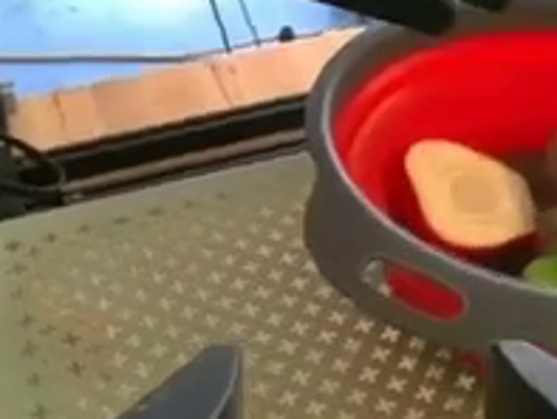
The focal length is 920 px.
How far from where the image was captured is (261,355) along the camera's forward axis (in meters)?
0.353

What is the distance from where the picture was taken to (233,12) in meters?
2.676

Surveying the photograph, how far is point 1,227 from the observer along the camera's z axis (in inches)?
16.26

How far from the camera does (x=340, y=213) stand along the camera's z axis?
291 millimetres

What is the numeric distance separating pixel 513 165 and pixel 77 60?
7.379 feet

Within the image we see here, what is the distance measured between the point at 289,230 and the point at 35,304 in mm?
113

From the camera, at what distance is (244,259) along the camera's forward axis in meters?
0.393

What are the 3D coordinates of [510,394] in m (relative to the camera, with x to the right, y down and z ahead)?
(0.024, 0.019, 0.095)

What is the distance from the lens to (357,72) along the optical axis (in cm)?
36.7

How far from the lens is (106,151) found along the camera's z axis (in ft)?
2.264

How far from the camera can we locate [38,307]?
0.376 metres

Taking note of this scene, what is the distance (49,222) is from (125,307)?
0.067 meters

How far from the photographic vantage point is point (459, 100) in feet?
1.313

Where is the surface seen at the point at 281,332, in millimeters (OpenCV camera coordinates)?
(1, 49, 362)

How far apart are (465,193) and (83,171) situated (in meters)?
0.381

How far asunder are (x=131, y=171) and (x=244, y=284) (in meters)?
0.320

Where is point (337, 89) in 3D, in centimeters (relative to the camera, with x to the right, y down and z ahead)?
(2.3, -4.6, 35.2)

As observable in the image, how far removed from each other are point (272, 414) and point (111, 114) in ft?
1.533
